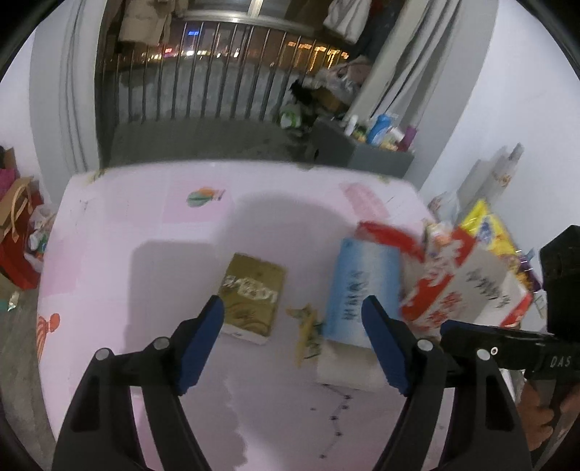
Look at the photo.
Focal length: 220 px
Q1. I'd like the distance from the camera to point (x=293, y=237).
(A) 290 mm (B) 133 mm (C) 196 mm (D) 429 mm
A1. (A) 290 mm

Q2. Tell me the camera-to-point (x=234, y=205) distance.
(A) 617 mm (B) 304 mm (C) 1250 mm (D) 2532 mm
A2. (B) 304 mm

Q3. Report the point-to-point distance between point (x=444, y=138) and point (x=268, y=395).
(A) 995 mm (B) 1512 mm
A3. (B) 1512 mm

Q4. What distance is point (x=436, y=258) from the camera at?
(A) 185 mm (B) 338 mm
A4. (A) 185 mm

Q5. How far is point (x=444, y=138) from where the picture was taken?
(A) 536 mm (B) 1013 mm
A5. (B) 1013 mm

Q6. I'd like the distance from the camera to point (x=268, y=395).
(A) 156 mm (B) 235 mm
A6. (A) 156 mm

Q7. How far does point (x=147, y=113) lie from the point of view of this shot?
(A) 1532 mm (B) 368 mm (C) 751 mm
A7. (A) 1532 mm

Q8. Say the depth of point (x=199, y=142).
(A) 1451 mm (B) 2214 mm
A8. (A) 1451 mm

